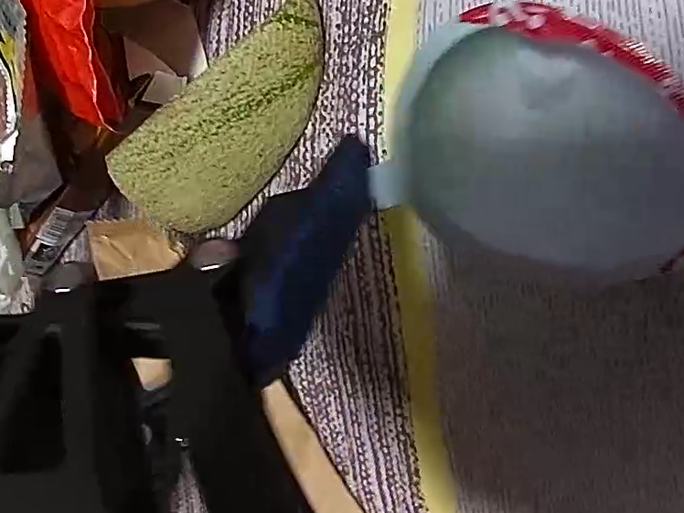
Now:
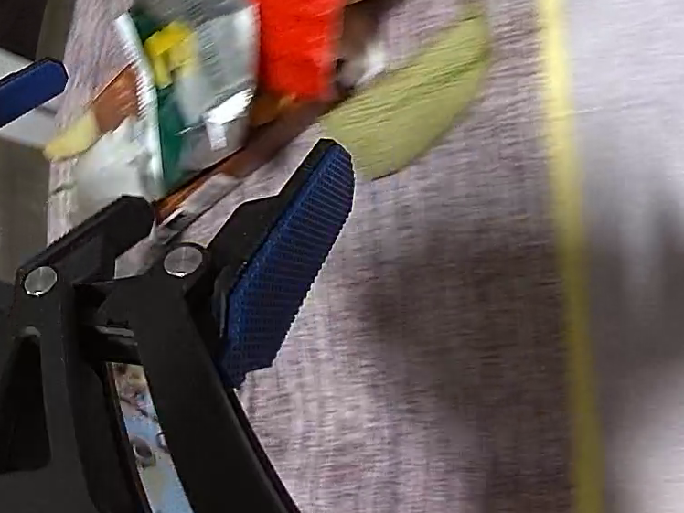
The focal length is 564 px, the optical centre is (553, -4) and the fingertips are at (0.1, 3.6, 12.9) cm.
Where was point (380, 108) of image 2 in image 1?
[161, 151]
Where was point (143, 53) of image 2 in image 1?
[2, 61]
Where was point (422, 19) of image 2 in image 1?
[243, 18]
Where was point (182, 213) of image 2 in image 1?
[43, 244]
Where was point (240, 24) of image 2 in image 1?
[20, 37]
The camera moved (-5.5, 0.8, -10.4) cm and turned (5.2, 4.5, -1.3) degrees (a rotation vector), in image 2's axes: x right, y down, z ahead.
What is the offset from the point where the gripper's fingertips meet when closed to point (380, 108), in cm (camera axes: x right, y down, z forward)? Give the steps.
Match in image 1: (161, 151)
Lens distortion: too large to triangulate
Estimated depth ≈ 21.8 cm
Right of the camera ≈ -7.0 cm
Down from the camera ≈ 4.5 cm
From the fingertips = (right, down, depth) - fingertips = (-7.0, 4.5, 21.8) - (0.1, 3.6, 12.9) = (-7.1, 0.9, 8.9) cm
Between the fingers? no
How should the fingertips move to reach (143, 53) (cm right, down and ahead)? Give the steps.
Match in image 1: (2, 61)
Lens distortion: too large to triangulate
Estimated depth ≈ 25.3 cm
Right of the camera ≈ -23.0 cm
Down from the camera ≈ 3.2 cm
From the fingertips = (right, down, depth) - fingertips = (-23.0, 3.2, 25.3) - (0.1, 3.6, 12.9) = (-23.1, -0.4, 12.4) cm
Between the fingers? no
